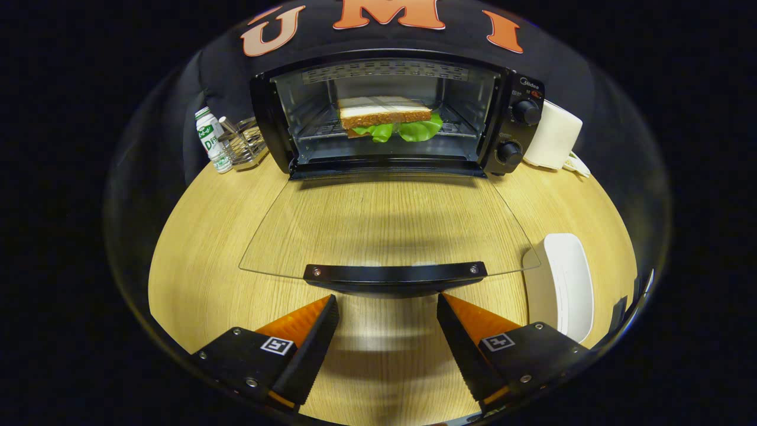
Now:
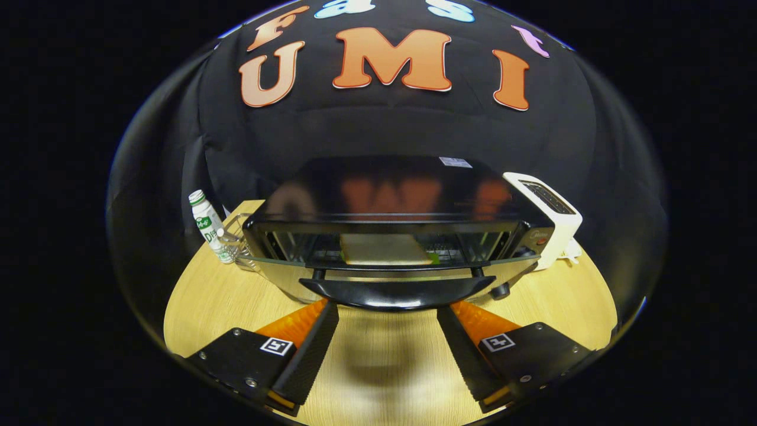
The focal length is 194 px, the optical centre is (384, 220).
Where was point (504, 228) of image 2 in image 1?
[495, 73]
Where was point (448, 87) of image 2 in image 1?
[442, 27]
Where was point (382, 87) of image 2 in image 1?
[380, 27]
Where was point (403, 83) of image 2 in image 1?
[399, 22]
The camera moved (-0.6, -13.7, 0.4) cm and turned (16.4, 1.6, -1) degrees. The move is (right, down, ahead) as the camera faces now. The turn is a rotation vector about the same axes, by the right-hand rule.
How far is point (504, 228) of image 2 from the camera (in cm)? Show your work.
In image 1: (495, 73)
Lens distortion: too large to triangulate
Depth by eye ~ 16.0 cm
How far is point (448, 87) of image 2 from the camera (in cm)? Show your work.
In image 1: (442, 27)
Lens distortion: too large to triangulate
Depth by eye ~ 40.9 cm
